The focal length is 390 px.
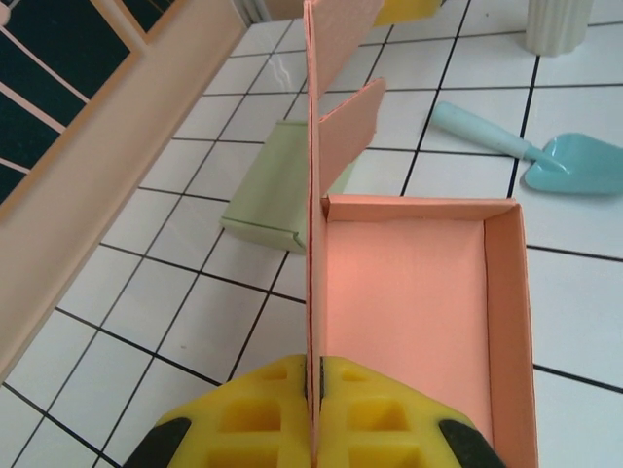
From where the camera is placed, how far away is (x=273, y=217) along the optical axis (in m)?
0.394

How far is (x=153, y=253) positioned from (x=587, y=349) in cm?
45.9

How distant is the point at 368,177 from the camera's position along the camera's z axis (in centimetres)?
43.1

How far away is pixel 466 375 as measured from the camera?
0.707ft

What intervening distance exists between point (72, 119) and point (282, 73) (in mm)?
310

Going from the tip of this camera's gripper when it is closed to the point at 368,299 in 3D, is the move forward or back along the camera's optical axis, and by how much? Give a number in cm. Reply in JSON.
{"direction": "forward", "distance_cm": 13.3}

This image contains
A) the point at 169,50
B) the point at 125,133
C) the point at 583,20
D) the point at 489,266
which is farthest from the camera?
the point at 169,50

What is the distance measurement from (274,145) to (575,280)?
32.6cm

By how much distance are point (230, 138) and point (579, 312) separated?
468mm

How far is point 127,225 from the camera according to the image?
0.541m

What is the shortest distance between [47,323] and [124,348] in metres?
0.149

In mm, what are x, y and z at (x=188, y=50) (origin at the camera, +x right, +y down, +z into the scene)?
(-212, -325, 669)

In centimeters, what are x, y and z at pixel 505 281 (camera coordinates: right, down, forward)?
(10.6, 2.4, 20.6)

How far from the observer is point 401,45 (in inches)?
21.13

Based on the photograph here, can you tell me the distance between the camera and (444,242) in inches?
8.90

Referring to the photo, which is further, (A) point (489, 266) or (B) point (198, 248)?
(B) point (198, 248)

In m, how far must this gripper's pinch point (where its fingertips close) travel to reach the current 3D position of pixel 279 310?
0.292

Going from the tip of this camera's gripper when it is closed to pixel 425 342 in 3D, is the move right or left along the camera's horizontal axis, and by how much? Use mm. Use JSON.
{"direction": "right", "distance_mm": 65}

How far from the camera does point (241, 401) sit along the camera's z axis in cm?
7.1

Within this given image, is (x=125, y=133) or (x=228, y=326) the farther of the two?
(x=125, y=133)

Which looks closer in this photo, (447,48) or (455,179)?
(455,179)

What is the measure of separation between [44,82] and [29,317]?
0.308 m

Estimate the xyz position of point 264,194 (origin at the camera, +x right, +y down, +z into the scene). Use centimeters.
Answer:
(-4.9, -4.5, 41.7)

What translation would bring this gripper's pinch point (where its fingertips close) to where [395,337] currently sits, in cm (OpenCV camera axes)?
(4.8, 2.4, 12.8)

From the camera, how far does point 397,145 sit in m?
0.441

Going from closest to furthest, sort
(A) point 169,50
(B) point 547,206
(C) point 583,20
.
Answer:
(B) point 547,206 → (C) point 583,20 → (A) point 169,50

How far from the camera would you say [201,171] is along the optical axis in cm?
54.7
